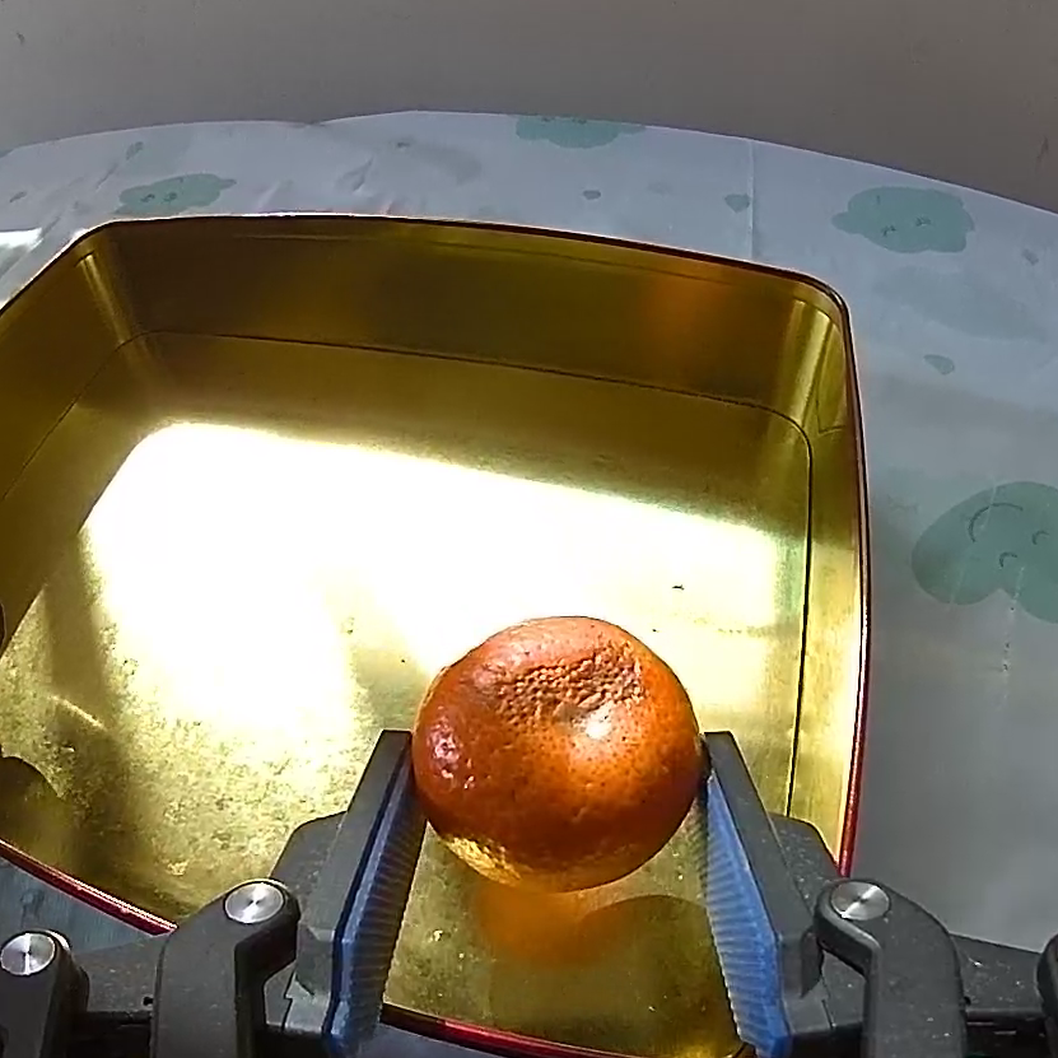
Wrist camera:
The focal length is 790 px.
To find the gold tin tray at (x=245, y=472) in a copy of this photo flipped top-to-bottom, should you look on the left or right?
Left
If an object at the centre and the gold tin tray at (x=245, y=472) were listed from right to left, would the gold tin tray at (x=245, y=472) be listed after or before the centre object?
After
